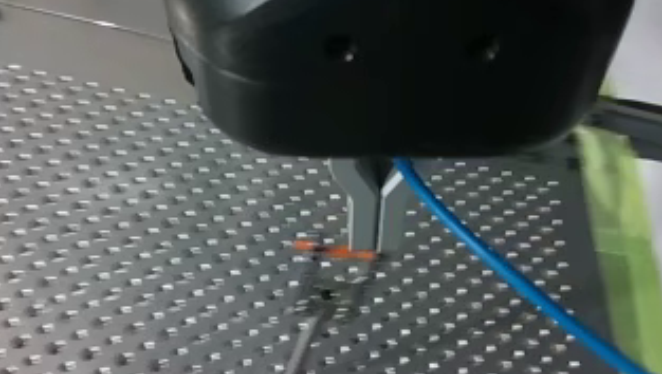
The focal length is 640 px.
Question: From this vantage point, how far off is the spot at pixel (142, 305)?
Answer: 0.404m.

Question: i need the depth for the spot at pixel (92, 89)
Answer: 0.499m.

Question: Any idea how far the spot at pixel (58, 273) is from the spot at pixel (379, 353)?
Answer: 0.211m.

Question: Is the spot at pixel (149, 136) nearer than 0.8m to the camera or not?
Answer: Yes.

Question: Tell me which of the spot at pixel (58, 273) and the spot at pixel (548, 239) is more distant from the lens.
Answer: The spot at pixel (548, 239).

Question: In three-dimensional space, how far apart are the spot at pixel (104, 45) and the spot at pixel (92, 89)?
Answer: 0.051m.

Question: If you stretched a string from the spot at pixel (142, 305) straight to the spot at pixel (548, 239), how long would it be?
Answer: 0.305m.

